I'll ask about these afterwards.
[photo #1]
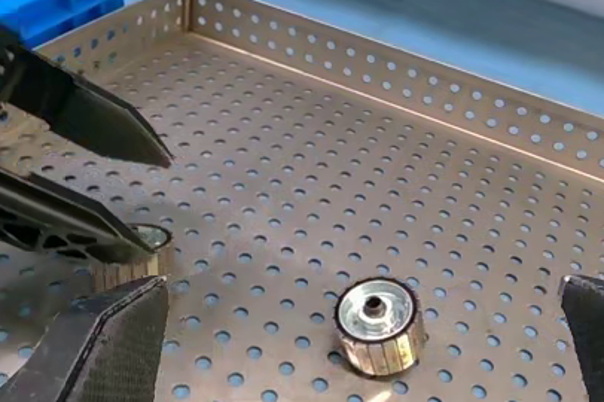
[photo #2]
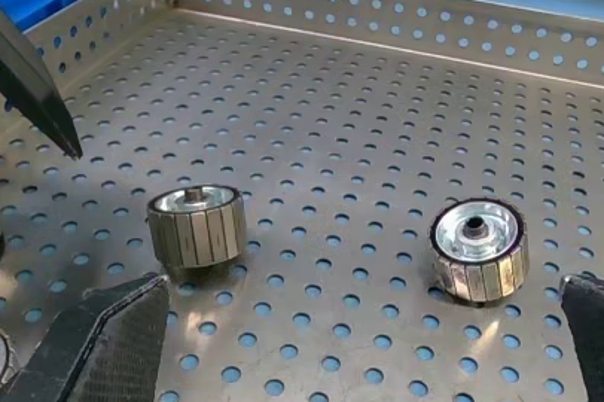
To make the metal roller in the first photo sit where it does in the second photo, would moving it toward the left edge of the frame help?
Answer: yes
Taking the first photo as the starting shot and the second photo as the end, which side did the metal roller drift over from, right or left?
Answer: right
